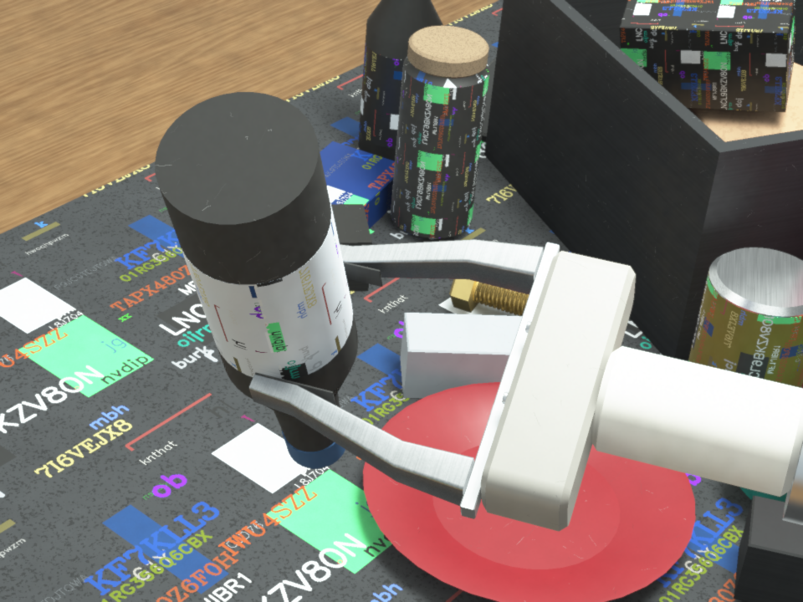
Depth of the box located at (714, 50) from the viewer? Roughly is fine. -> In camera coordinates, the box located at (714, 50) has a depth of 116 centimetres.
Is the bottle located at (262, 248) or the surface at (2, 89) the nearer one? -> Of the bottle located at (262, 248) and the surface at (2, 89), the lower depth value goes to the bottle located at (262, 248).
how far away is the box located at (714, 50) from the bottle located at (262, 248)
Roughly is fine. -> The straight-line distance between the bottle located at (262, 248) and the box located at (714, 50) is 67 centimetres.
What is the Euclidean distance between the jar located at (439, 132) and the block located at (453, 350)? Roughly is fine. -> The distance of the jar located at (439, 132) from the block located at (453, 350) is about 19 centimetres.
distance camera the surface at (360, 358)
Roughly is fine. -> The surface at (360, 358) is at a depth of 107 centimetres.
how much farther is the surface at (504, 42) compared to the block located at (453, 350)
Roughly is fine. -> With the block located at (453, 350) set to zero depth, the surface at (504, 42) sits at 22 centimetres.
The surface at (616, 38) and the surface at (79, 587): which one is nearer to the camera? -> The surface at (616, 38) and the surface at (79, 587) differ in depth, and the closer of them is the surface at (79, 587).
